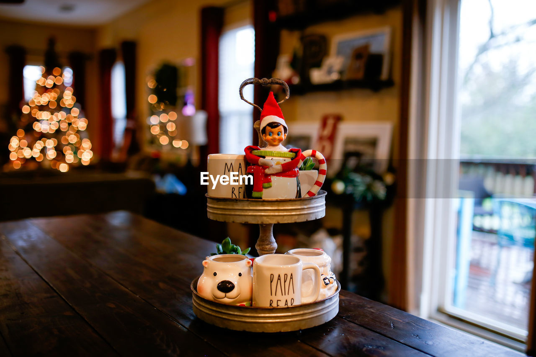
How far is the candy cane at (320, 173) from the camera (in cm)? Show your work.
Edge pixels: (313, 149), (312, 196)
Real span ≈ 10.3 cm
Apparent span = √((313 - 312)² + (196 - 149)²) = 47 px
Focal length ≈ 420 px
Depth = focal length · real span / apparent span = 420 · 10.3 / 47 = 92.0 cm
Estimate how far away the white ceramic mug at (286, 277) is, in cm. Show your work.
Edge pixels: (252, 280), (321, 280)
Real span ≈ 13.5 cm
Apparent span = 321 - 252 = 69 px
Depth = focal length · real span / apparent span = 420 · 13.5 / 69 = 82.2 cm
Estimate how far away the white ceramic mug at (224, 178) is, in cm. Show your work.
Edge pixels: (226, 153), (226, 198)
Real span ≈ 9.5 cm
Apparent span = 198 - 153 = 45 px
Depth = focal length · real span / apparent span = 420 · 9.5 / 45 = 88.7 cm
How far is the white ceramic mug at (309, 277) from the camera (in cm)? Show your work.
Edge pixels: (304, 248), (323, 299)
Real span ≈ 11.7 cm
Apparent span = √((323 - 304)² + (299 - 248)²) = 54 px
Depth = focal length · real span / apparent span = 420 · 11.7 / 54 = 91.0 cm
